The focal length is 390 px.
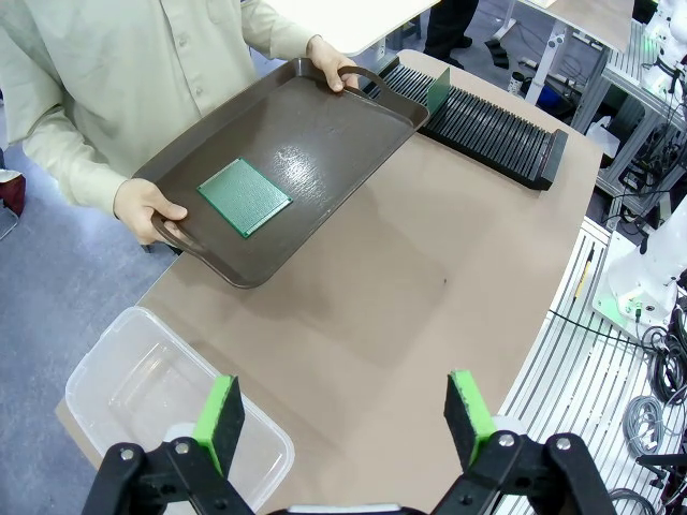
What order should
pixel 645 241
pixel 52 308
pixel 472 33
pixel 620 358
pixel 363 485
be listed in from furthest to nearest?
pixel 472 33 → pixel 52 308 → pixel 620 358 → pixel 645 241 → pixel 363 485

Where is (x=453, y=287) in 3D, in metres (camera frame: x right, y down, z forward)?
(0.184, 0.041, 0.632)

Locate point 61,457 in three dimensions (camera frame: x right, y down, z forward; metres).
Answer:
(-1.240, 0.858, 1.217)

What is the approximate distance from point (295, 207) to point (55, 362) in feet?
5.424

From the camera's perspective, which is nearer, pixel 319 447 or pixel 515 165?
pixel 319 447

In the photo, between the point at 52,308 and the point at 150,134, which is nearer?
the point at 150,134

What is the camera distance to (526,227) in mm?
685

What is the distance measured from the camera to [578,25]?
111.1 centimetres

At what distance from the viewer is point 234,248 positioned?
19.04 inches

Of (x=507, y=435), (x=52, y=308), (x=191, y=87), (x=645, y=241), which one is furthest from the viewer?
(x=52, y=308)

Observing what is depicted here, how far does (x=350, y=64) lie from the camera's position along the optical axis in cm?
60.8

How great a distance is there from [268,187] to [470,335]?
38.6 cm

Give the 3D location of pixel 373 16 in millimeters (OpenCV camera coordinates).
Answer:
(90, -762, 1031)

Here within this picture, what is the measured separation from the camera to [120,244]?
1.668m

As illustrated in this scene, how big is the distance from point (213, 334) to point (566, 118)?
2.428 metres

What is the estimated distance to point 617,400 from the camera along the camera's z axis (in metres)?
0.655

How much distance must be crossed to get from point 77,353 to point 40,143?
1.359 metres

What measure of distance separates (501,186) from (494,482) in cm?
73.7

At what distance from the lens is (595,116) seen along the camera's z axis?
1807 millimetres

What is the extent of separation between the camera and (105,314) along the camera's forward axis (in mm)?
1516

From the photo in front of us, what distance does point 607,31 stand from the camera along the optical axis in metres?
1.124

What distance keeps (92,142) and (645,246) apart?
43.10 inches

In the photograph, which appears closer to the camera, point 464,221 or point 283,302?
point 283,302
